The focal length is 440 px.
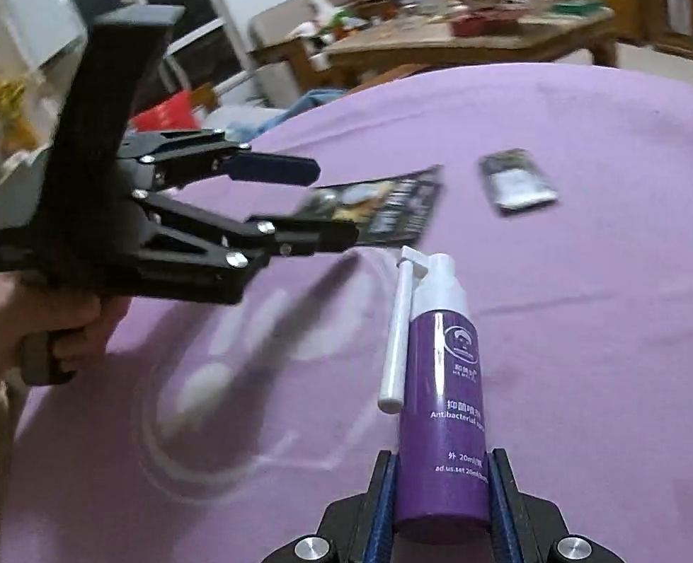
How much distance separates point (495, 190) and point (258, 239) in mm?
129

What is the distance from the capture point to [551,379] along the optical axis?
0.441ft

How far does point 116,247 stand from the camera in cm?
13.6

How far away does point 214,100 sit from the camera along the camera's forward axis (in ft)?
8.550

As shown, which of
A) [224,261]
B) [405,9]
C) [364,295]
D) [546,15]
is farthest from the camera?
[405,9]

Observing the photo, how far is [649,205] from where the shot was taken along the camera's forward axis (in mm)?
174

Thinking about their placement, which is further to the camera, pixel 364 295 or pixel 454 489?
pixel 364 295

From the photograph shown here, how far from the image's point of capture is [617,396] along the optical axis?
0.119 metres

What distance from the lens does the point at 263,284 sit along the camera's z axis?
240 millimetres

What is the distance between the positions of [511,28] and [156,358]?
1.777 m

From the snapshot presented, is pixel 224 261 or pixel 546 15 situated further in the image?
pixel 546 15

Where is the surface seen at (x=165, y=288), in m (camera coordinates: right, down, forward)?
(-0.064, 0.000, 0.146)

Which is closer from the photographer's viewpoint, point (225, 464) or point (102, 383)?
point (225, 464)

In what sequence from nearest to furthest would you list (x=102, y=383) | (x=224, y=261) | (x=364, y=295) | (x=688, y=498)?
(x=688, y=498), (x=224, y=261), (x=364, y=295), (x=102, y=383)

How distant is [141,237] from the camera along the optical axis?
0.465ft

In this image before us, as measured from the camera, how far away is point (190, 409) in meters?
0.197

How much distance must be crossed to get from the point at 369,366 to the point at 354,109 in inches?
11.76

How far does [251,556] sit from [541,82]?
375 millimetres

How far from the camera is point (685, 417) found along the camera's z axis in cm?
10.2

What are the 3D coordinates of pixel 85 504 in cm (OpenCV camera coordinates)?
(-14.9, 10.7, 18.5)

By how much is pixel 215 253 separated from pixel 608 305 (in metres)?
0.145

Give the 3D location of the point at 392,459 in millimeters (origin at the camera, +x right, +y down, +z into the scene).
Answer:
(11, 47, 110)

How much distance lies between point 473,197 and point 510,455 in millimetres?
144
